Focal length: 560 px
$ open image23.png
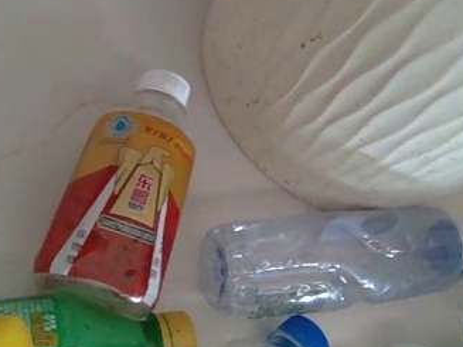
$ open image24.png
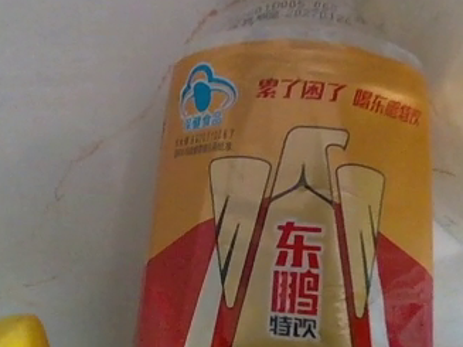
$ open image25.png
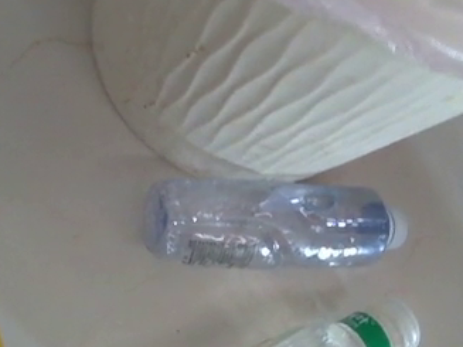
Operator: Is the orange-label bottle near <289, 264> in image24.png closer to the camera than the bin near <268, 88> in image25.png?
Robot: yes
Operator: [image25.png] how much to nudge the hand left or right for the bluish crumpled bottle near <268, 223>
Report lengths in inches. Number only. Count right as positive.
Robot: 0.2
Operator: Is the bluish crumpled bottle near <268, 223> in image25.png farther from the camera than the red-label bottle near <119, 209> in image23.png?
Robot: yes
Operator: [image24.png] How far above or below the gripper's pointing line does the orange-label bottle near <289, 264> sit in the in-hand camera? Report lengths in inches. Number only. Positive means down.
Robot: -0.4
